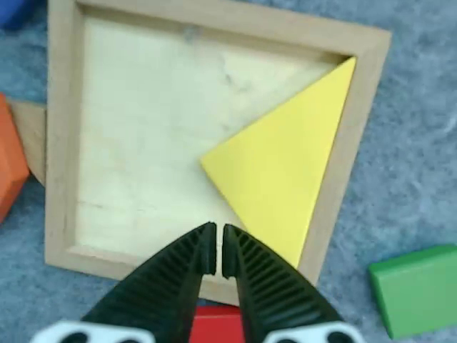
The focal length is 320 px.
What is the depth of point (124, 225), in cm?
14.3
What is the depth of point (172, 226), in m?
0.14
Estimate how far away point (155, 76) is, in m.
0.12
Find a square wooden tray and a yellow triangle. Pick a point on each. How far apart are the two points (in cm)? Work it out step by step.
Square wooden tray: at (63, 142), depth ≈ 12.9 cm
Yellow triangle: at (285, 167), depth ≈ 12.3 cm
Offset across the image ≈ 8.9 cm
Depth offset = 12.9 - 12.3 = 0.6 cm
Total distance = sqrt(offset across the image^2 + depth offset^2) = sqrt(8.9^2 + 0.6^2) = 8.9 cm
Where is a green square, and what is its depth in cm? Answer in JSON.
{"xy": [414, 289], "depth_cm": 12.8}
